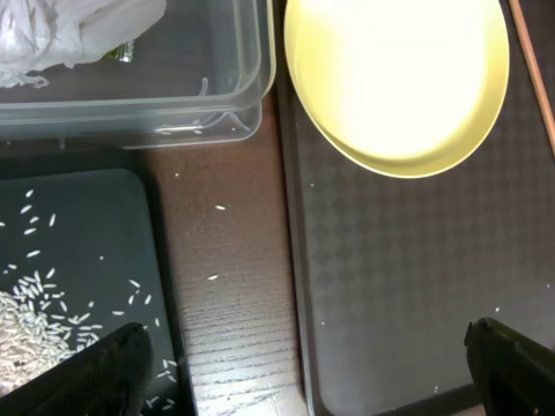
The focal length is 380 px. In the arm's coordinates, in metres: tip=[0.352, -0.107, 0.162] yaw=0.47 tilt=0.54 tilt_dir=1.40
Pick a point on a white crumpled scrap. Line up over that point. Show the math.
White crumpled scrap: at (38, 41)
Spot straight below the gripper: (219, 250)
Error right in the image ≈ -0.092 m
Error up in the image ≈ 0.111 m
Image right, in the arm's axes = (cos(yaw), sin(yaw)) = (cos(0.47), sin(0.47)) = (0.892, 0.453)
Image up, in the arm's axes = (-sin(yaw), cos(yaw)) = (-0.453, 0.892)
Move = error right × image right + error up × image up = -0.092 × (0.892, 0.453) + 0.111 × (-0.453, 0.892) = (-0.132, 0.057) m
Target = tip + move = (0.352, -0.107) + (-0.132, 0.057) = (0.220, -0.050) m
Length of the move = √((-0.132)² + 0.057²) = 0.144 m
Already lined up (within 0.02 m)? 0.144 ≥ 0.02, so no
